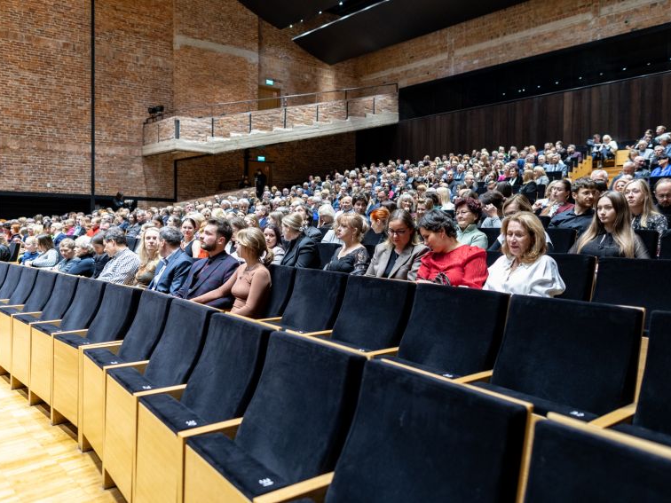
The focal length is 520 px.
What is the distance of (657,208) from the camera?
266 centimetres

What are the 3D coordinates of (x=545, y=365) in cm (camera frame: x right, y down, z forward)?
(50, 27, 122)

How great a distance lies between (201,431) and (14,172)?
383 inches

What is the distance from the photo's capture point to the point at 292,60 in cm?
1222

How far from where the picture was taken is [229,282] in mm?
2345

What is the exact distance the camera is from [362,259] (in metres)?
2.61

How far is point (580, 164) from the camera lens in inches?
296

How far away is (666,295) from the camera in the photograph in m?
1.68

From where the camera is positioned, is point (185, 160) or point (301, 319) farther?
point (185, 160)

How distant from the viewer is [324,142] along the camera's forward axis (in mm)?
12819

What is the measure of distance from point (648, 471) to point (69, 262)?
386 cm

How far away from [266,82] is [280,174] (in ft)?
6.92

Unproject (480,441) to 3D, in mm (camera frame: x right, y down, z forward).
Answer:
(196, 256, 694)

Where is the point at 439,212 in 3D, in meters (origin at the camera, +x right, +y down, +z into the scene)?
(0.42, -0.16, 2.06)

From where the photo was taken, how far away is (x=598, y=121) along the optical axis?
869 cm

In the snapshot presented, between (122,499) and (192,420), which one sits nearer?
(192,420)

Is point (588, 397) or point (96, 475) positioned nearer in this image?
point (588, 397)

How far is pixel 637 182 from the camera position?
8.32 ft

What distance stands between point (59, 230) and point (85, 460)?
5.20 meters

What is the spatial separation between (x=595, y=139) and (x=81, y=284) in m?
7.45

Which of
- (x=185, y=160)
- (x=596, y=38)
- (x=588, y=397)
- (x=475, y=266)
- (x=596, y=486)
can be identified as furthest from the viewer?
(x=185, y=160)

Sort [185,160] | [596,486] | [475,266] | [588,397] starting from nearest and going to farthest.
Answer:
[596,486]
[588,397]
[475,266]
[185,160]

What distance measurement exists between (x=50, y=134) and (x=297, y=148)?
5.22 metres
